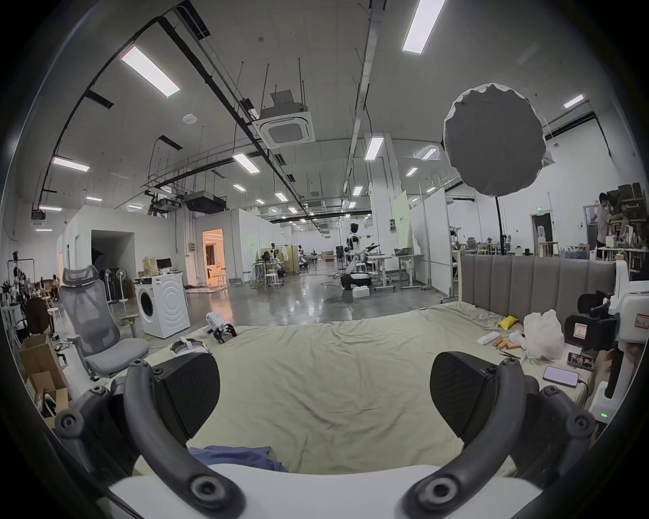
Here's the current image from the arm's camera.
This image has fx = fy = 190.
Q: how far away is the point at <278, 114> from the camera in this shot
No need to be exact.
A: 2.64 meters
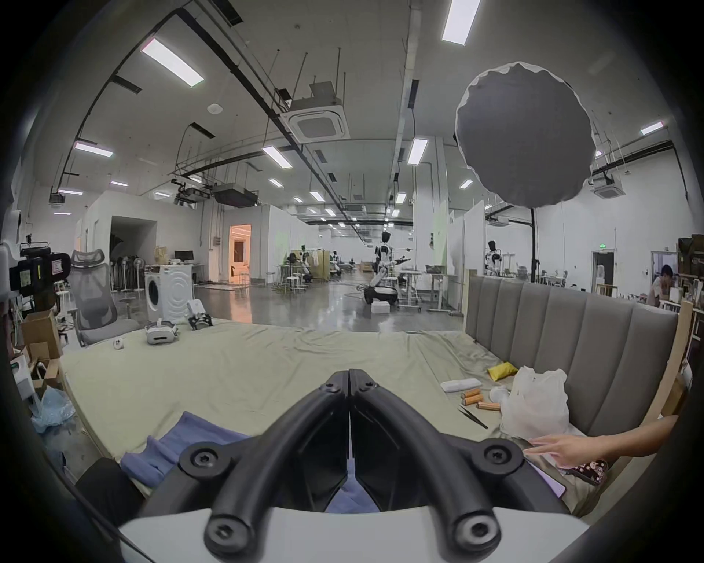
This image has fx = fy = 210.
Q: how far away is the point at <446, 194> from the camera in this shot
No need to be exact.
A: 5.70 meters
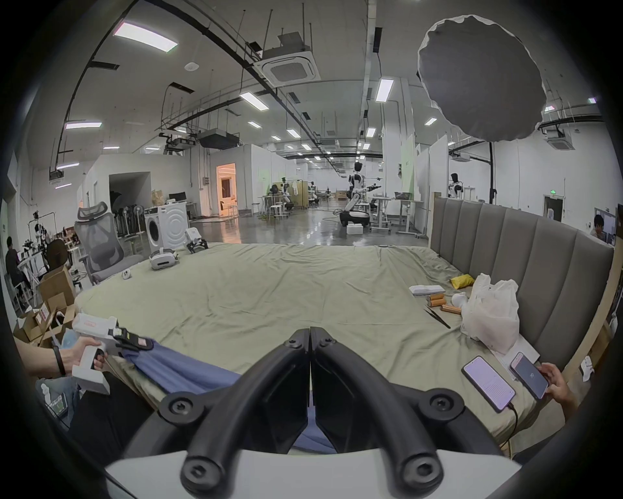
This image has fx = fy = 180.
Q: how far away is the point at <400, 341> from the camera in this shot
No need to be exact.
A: 0.41 meters
